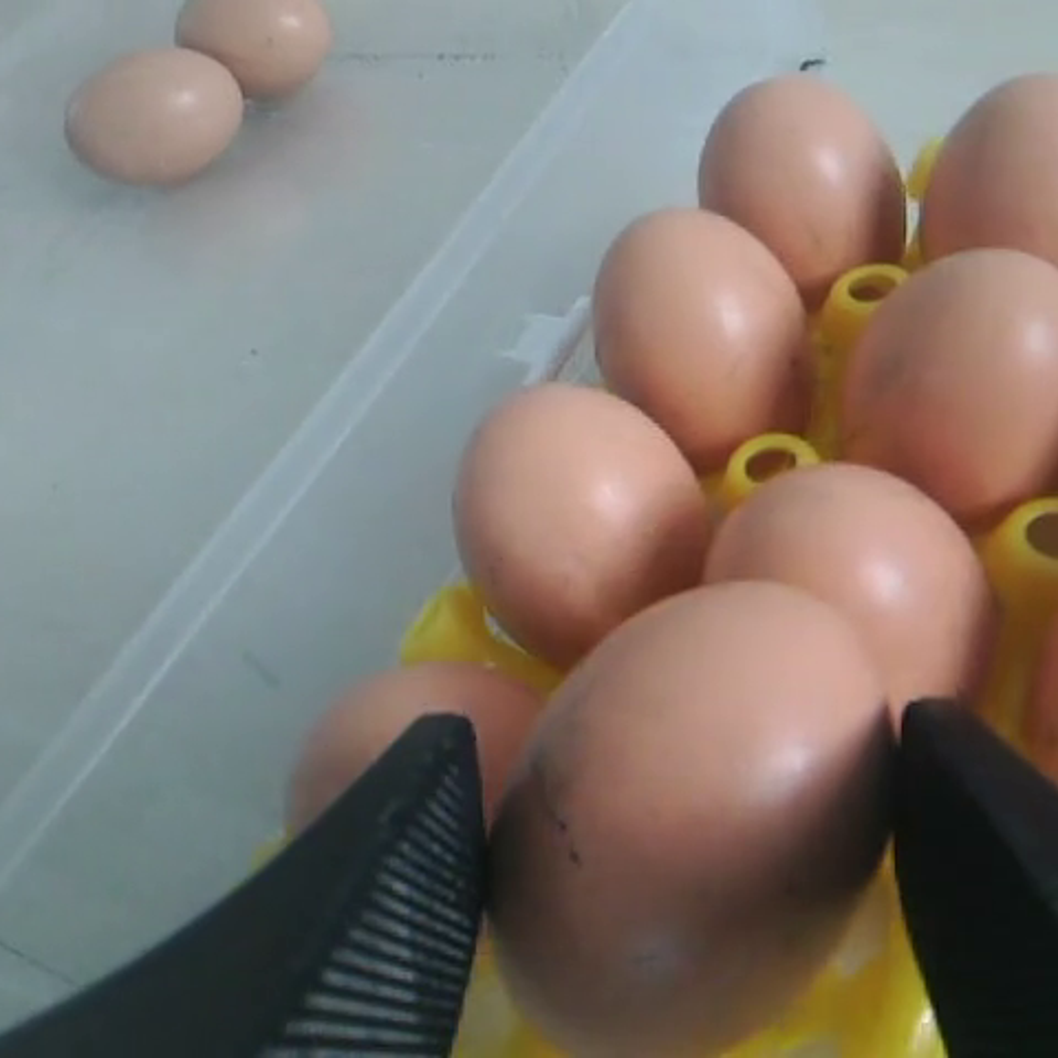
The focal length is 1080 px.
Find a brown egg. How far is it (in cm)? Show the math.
Location: (675, 884)
Endpoints: (497, 819), (887, 819)
Size in pixels = 887 - 497 = 390 px
True size ≈ 4.0 cm
Distance from the camera = focal length * true size / size in pixels = 1080 * 4.0 / 390 = 11.1 cm
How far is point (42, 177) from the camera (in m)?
0.417
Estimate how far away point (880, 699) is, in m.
0.117
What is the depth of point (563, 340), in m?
0.243
